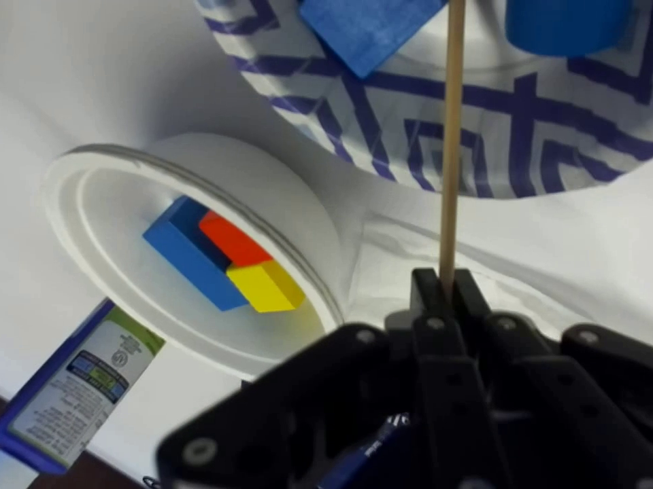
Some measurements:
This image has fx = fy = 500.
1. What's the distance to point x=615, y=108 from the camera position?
13.3 cm.
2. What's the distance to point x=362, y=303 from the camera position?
26.6 cm.
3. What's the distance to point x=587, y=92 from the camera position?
14.2 cm.
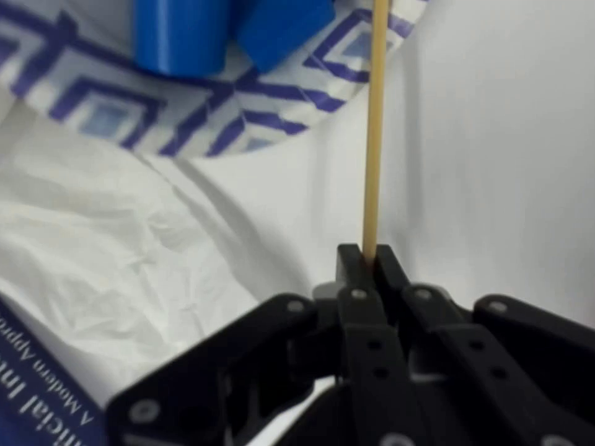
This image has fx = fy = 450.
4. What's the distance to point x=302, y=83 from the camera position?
16.5 cm.
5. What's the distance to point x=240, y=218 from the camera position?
20.2 cm.
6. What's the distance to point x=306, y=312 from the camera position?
11.8 cm.
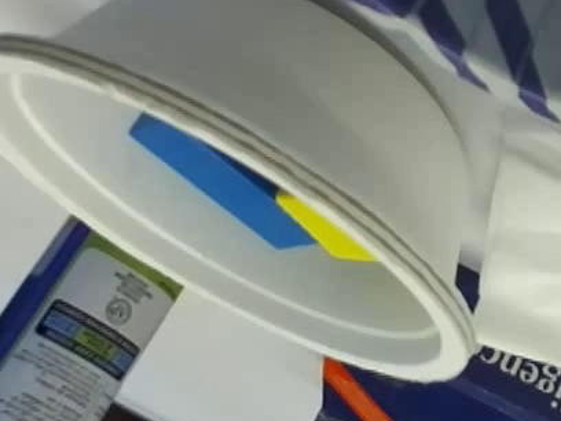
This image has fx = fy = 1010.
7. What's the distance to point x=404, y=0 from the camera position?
20.0 cm.
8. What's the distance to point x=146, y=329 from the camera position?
41.1 cm.
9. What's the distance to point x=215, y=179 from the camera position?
32.4 cm.
